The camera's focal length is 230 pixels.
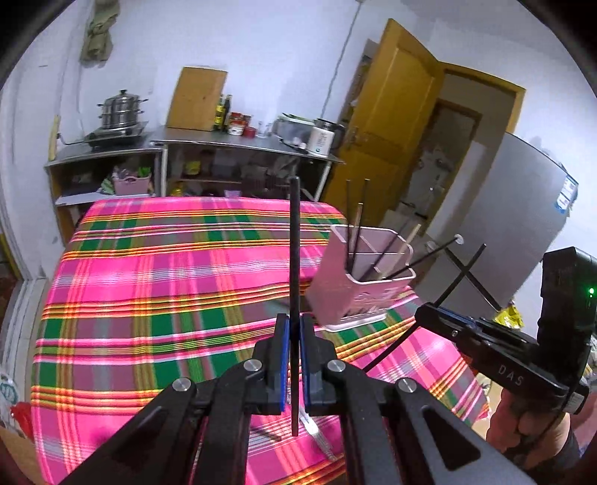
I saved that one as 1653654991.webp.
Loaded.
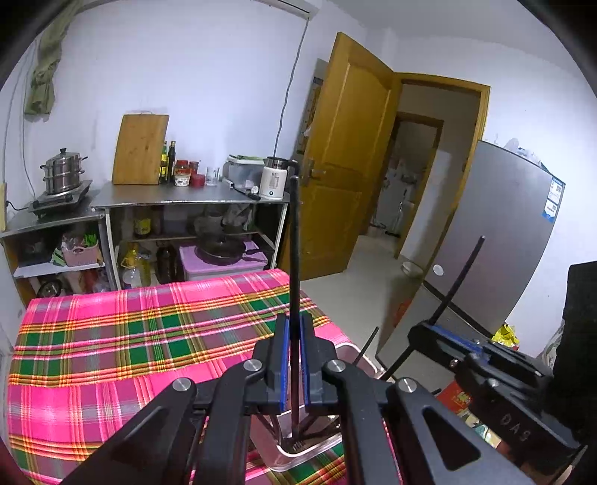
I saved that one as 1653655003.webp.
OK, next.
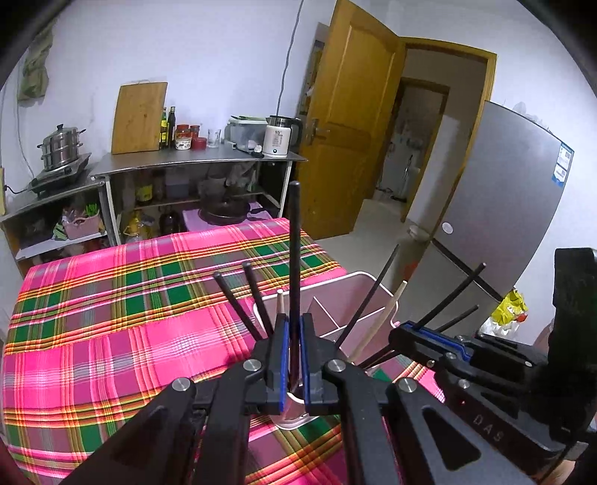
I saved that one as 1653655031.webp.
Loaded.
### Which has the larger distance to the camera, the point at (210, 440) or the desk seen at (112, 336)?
desk seen at (112, 336)

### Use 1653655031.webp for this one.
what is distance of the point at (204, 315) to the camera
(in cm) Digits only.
33.0

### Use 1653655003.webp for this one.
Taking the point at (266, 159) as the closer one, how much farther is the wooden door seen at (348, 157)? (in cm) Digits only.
32.0

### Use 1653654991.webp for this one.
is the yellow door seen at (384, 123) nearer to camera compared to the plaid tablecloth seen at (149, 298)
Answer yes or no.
no

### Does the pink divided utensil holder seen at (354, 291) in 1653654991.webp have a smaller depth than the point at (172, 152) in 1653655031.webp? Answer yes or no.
yes

